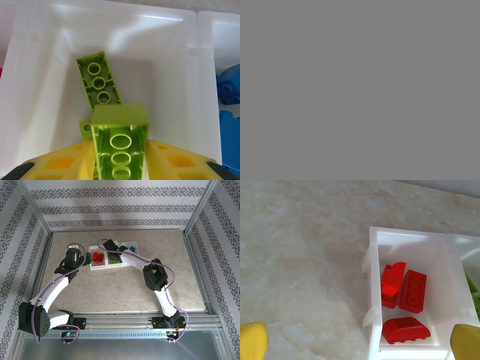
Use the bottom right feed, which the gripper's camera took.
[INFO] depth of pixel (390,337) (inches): 9.8
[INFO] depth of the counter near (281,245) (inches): 12.6
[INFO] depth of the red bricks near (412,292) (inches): 11.5
